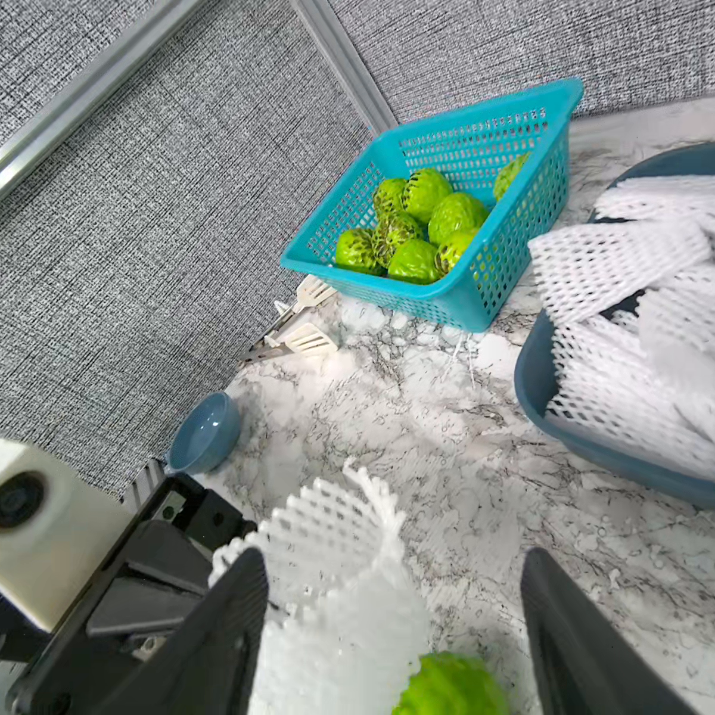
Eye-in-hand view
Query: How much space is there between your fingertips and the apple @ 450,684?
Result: 17 cm
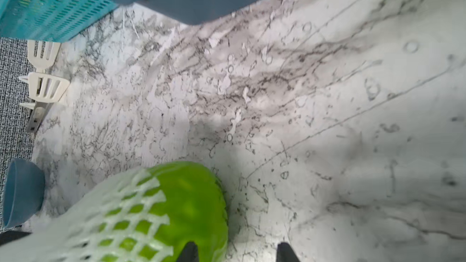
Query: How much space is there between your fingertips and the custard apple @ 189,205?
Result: 4 cm
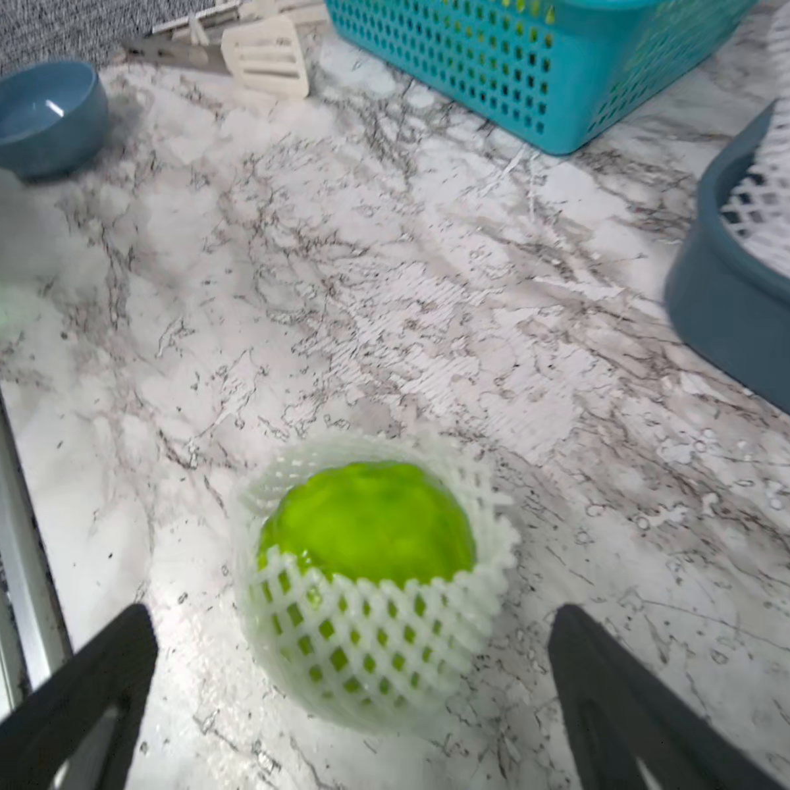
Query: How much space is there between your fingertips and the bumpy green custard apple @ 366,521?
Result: 4 cm
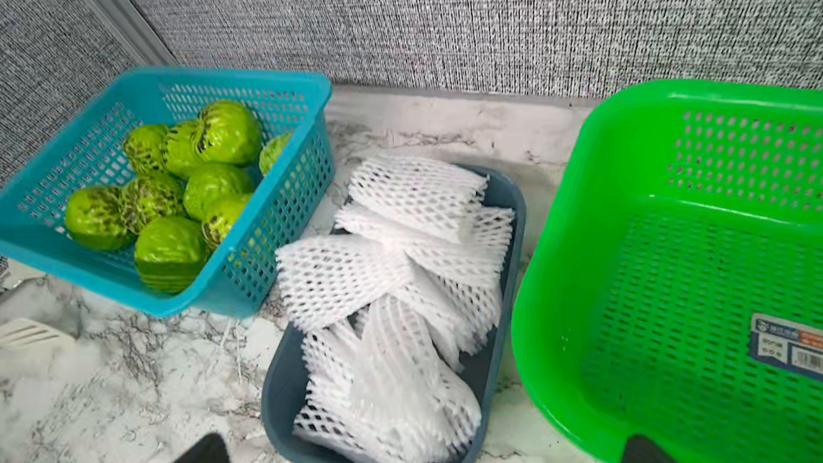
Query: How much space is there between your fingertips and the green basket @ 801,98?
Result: 34 cm
